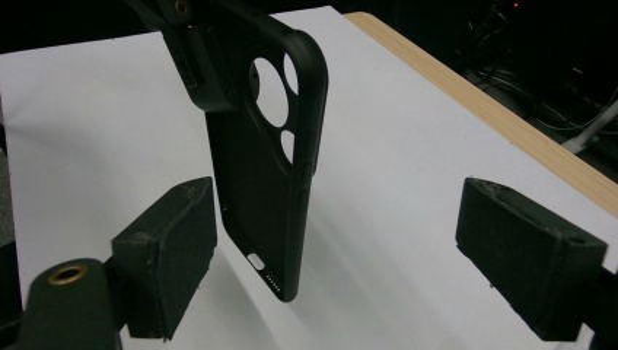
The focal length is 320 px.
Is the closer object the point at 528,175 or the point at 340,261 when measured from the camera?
the point at 340,261

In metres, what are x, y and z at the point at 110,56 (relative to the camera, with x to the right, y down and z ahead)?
(-0.259, -0.154, 0.410)

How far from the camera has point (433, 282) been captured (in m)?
0.264

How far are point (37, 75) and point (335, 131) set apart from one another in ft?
1.176

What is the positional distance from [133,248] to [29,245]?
257 mm

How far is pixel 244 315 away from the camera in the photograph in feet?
0.755

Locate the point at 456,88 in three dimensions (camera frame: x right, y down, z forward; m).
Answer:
(0.234, -0.136, 0.498)

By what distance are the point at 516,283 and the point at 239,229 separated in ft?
0.558

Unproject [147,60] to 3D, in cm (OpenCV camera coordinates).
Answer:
(-21.1, -15.0, 41.4)

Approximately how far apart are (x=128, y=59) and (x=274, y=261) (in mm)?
368

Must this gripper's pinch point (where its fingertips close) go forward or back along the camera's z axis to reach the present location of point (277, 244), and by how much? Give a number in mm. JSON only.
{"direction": "forward", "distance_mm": 64}

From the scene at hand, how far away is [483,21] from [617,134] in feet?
2.740

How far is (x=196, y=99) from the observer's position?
14.8 centimetres

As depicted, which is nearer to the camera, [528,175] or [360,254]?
[360,254]

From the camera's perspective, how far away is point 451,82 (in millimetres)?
507

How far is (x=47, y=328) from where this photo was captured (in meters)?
0.050

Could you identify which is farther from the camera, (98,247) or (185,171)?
(185,171)

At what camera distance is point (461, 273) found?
272mm

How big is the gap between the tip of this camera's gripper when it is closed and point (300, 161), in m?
0.017

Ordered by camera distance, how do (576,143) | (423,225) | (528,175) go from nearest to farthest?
(423,225), (528,175), (576,143)

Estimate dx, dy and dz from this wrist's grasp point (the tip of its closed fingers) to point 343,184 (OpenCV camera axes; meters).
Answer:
(0.026, 0.004, 0.207)

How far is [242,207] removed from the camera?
19.5 cm

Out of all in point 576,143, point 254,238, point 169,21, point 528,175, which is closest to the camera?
point 169,21

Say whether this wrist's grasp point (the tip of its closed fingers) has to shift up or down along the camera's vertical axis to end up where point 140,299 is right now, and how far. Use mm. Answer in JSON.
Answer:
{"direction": "down", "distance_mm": 21}

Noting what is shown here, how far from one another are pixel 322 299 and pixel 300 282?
2.2 cm

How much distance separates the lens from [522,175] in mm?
358

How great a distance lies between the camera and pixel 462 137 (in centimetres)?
38.9
